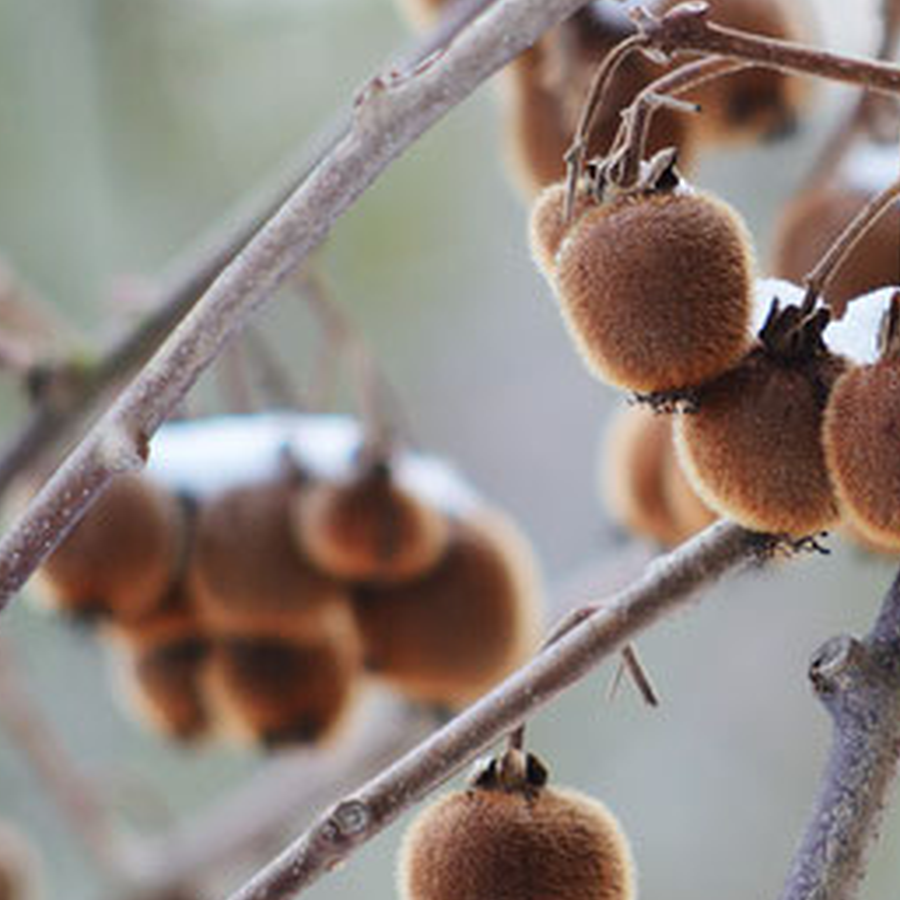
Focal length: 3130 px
Q: am i right that the cluster of brown fruit at x=856, y=376 is further from camera than the hanging fruit cluster at x=295, y=579
True or false?
A: False
Q: Can you estimate how far the fuzzy brown fruit at x=516, y=884 is from the cluster of brown fruit at x=856, y=376? I need it in mm.
A: Roughly 84 mm
Q: What's the range from the camera to the fuzzy brown fruit at x=516, y=884? I need it in mm.
A: Roughly 418 mm
Q: How much distance separates the camera from the surface at x=471, y=569? I need it in mm.
A: Roughly 621 mm
Q: what is distance of the surface at x=372, y=611 to the camera
I need it in mm.
A: Roughly 622 mm
Q: Determine the distance from the surface at x=232, y=499 to the hanging fruit cluster at x=295, y=579. I need it in mm.
A: Roughly 20 mm
Q: What depth does the camera see the surface at x=47, y=407 at? I need it in mm.
A: Roughly 604 mm
